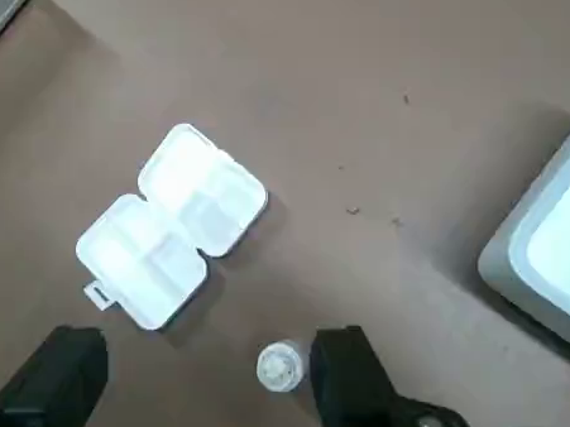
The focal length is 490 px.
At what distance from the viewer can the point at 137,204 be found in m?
0.423

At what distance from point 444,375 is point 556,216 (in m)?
0.142

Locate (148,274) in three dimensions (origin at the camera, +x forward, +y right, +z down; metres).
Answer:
(0.410, -0.116, 0.052)

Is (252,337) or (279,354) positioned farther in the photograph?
(252,337)

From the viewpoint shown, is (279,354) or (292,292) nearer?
(279,354)

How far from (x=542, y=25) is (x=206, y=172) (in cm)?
29.6

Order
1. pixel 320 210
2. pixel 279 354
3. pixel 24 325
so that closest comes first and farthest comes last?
pixel 279 354 < pixel 320 210 < pixel 24 325

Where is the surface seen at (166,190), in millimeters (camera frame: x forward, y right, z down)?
(422, -105, -21)

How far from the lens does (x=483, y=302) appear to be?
1.235 feet

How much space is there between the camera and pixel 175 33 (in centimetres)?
46.2

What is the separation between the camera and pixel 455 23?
1.353ft

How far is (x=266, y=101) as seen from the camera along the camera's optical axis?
1.420 ft

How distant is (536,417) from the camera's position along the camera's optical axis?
1.178ft

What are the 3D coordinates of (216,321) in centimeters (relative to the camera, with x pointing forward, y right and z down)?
(41.0, -5.8, 9.0)

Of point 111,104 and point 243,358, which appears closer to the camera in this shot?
point 243,358

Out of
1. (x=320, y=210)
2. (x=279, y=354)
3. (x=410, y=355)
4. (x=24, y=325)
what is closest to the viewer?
(x=279, y=354)

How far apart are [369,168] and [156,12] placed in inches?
10.44

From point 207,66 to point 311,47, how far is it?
0.321 feet

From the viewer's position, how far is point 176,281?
40.5cm

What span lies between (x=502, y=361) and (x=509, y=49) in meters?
0.241

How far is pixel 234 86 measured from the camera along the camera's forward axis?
441 mm

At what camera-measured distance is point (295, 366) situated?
1.135 feet

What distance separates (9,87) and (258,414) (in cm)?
41.1
